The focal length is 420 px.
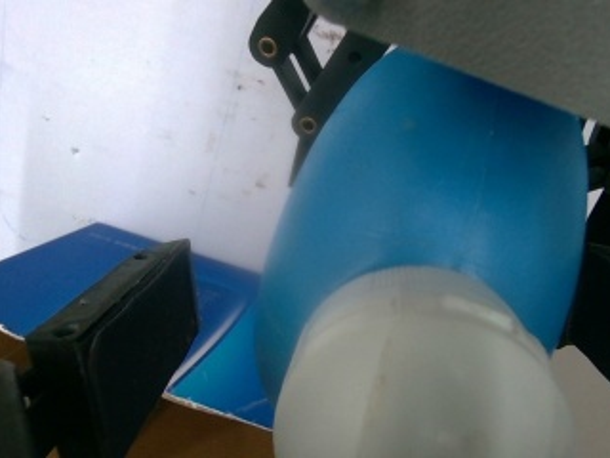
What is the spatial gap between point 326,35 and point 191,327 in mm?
262

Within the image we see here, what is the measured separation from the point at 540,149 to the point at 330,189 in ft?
0.132

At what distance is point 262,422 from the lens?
209 millimetres

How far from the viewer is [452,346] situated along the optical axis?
0.051m

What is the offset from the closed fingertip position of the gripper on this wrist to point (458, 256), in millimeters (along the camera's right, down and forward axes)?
(7, -3, -44)

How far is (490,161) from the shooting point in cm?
7.2

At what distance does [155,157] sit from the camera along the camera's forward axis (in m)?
0.347

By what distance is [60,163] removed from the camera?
361 millimetres

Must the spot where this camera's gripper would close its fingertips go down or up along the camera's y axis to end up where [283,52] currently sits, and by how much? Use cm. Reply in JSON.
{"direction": "up", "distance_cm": 7.4}

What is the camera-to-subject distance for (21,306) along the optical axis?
0.242 m

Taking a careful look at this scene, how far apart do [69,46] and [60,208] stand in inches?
5.22

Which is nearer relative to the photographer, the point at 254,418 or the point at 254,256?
the point at 254,418

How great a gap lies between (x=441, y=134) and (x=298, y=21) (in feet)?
0.336

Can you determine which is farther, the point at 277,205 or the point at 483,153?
the point at 277,205

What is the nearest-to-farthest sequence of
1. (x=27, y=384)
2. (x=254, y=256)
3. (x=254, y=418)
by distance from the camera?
(x=27, y=384) < (x=254, y=418) < (x=254, y=256)

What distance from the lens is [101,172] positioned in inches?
14.07

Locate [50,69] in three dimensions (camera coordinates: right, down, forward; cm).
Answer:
(-19.7, -12.4, 33.8)

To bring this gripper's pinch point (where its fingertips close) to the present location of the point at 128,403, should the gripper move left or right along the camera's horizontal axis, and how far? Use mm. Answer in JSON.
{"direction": "left", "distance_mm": 49}

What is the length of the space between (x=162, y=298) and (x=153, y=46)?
293 mm

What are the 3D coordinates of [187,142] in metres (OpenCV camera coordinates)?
(-0.093, -0.069, 0.339)

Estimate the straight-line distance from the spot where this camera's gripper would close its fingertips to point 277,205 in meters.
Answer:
0.237

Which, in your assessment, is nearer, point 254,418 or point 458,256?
point 458,256

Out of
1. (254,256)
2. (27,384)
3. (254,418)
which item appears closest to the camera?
(27,384)

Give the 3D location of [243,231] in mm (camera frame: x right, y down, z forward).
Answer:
(-51, 2, 355)

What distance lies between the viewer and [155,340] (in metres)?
0.083

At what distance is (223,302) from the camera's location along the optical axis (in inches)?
11.90

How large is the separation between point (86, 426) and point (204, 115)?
294 millimetres
